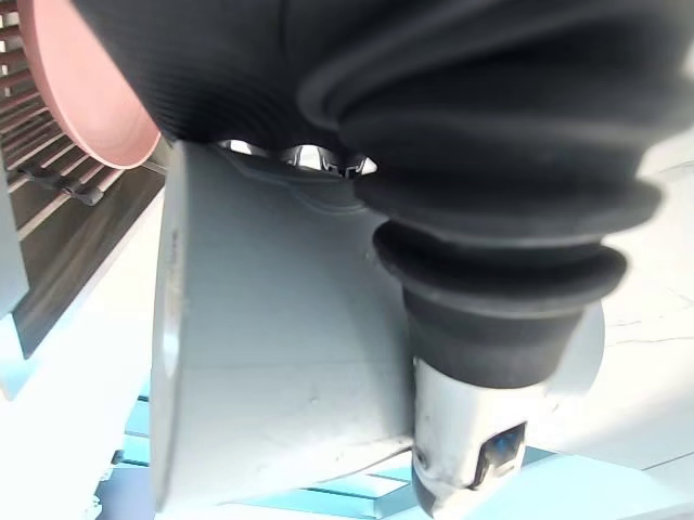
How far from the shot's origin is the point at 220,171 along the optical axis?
7.9cm

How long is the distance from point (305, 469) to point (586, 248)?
0.228 ft

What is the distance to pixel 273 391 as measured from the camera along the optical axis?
65mm

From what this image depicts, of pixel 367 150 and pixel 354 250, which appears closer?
pixel 367 150

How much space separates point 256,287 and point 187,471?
36mm

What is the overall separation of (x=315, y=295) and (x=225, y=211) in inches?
1.08

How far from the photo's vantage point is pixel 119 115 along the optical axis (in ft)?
1.034

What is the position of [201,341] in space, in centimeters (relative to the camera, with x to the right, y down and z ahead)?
(-2.9, 1.4, 6.2)

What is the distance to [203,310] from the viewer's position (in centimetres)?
6.3

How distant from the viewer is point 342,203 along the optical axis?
3.41 inches

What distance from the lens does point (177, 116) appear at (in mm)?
76

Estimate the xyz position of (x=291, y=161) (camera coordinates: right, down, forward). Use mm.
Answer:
(-19, -31, 94)

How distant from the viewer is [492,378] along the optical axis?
0.212ft

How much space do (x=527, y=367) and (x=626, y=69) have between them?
0.050m

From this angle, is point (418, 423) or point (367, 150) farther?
point (418, 423)

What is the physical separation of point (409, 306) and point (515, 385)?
2.6 centimetres

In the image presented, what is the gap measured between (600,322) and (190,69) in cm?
12.9

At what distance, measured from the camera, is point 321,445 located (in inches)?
2.80

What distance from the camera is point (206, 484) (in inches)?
2.49

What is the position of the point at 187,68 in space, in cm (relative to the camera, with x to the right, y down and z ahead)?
(-3.2, -3.8, 6.1)
